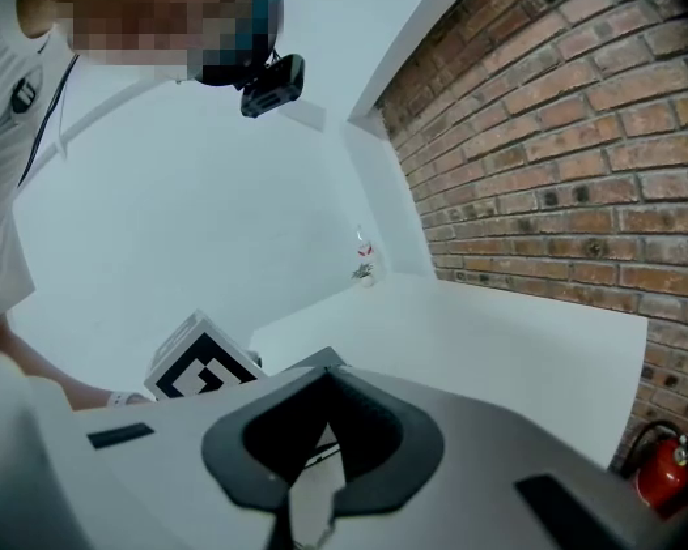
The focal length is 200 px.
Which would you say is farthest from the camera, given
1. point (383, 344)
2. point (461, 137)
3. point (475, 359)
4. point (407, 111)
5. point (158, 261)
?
point (158, 261)

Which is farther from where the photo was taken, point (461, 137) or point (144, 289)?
point (144, 289)

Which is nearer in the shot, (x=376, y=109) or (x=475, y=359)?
(x=475, y=359)

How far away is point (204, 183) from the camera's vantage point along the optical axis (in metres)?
0.679

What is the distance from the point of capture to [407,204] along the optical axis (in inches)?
31.72

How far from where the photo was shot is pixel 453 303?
0.413m

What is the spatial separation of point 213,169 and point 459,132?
36.71 inches

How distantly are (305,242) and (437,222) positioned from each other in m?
0.541

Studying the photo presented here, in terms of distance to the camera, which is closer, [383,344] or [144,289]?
[383,344]

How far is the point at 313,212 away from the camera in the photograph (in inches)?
32.21

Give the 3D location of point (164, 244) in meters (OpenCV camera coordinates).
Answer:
(-0.767, -0.127, 0.649)

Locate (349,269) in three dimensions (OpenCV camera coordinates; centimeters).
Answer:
(2.7, -2.3, 87.5)

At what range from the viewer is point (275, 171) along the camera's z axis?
0.760 metres

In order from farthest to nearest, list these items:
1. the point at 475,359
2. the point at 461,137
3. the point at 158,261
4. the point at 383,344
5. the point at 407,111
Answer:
the point at 158,261 → the point at 407,111 → the point at 461,137 → the point at 383,344 → the point at 475,359

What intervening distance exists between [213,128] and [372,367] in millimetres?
1095

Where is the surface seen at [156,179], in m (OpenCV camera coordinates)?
(-0.831, -0.430, 0.607)

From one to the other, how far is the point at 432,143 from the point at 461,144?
0.117 m

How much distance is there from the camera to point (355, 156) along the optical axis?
72.9 centimetres

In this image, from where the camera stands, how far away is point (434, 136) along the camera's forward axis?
55.8cm

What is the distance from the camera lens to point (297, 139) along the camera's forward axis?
773 mm

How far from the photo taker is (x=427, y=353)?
0.306 metres

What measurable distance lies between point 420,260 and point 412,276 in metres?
0.220

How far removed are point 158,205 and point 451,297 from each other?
1.130 meters
